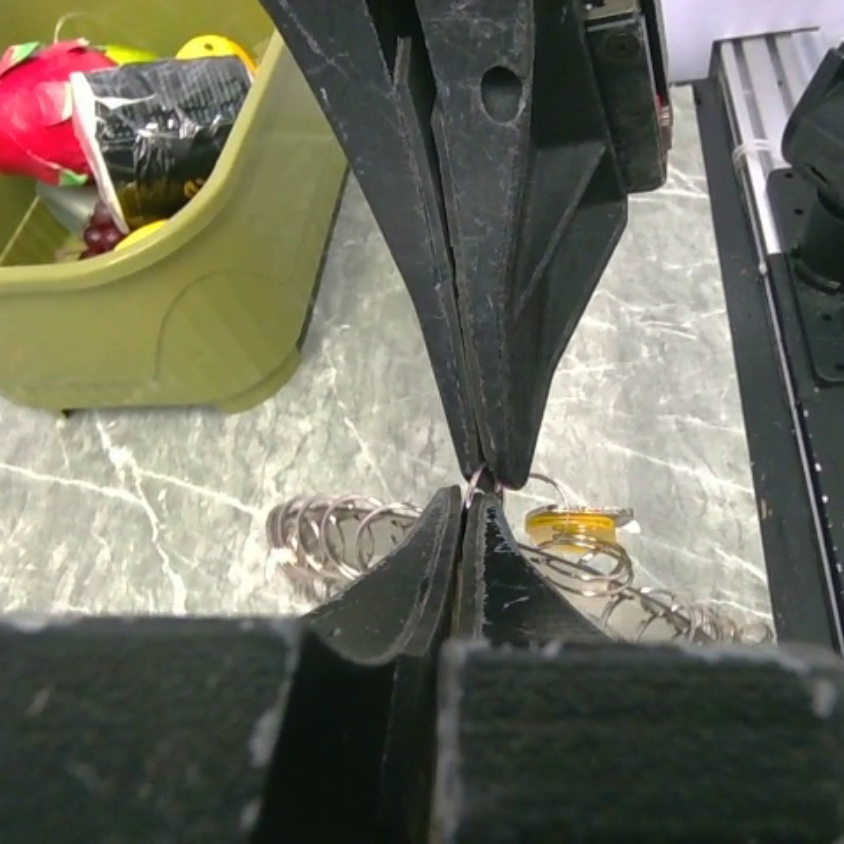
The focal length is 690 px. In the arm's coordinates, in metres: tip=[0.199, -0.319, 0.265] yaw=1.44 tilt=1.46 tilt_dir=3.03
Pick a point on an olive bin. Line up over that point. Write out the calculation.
Olive bin: pixel (167, 299)
Where the gripper would land: (572, 722)
Offset right in the image ≈ -0.202 m
Offset up in the image ≈ 0.197 m
Image right, in the arm's axes = (cos(yaw), sin(yaw)) = (cos(1.44), sin(1.44)) = (0.130, 0.991)
Image up, in the arm's axes = (-sin(yaw), cos(yaw)) = (-0.991, 0.130)
Move = offset right · image right + offset up · image up = -0.202 · (0.130, 0.991) + 0.197 · (-0.991, 0.130) = (-0.221, -0.175) m
Target = tip + move = (0.199, -0.319) + (-0.221, -0.175) = (-0.022, -0.494) m
Length of the move = √((-0.221)² + (-0.175)²) = 0.282 m
Lined up already (within 0.02 m)? 0.282 ≥ 0.02, so no
